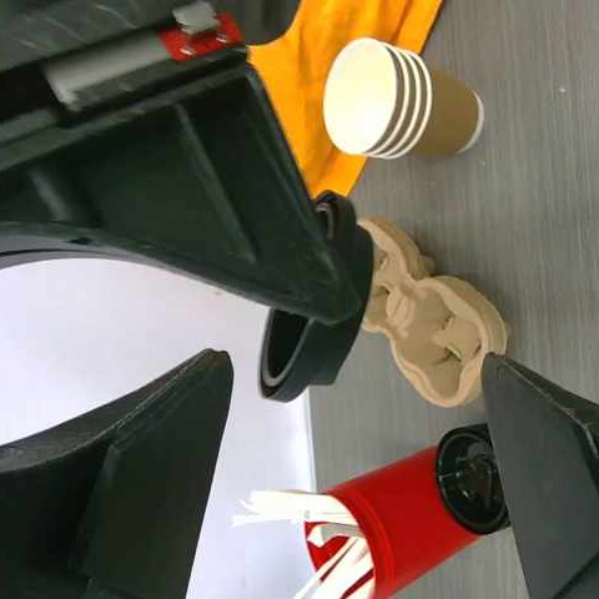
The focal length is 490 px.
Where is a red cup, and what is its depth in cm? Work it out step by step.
Pixel: (411, 533)
Edge pixels: (380, 469), (428, 570)
Apparent size = √((428 − 380)² + (570 − 469)²) = 112 px
Physical size ≈ 9.8 cm
Distance = focal length × physical size / apparent size = 490 × 9.8 / 112 = 42.9 cm
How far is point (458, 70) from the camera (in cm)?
47.3
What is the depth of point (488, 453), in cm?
42.6
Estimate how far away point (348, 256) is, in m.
0.17
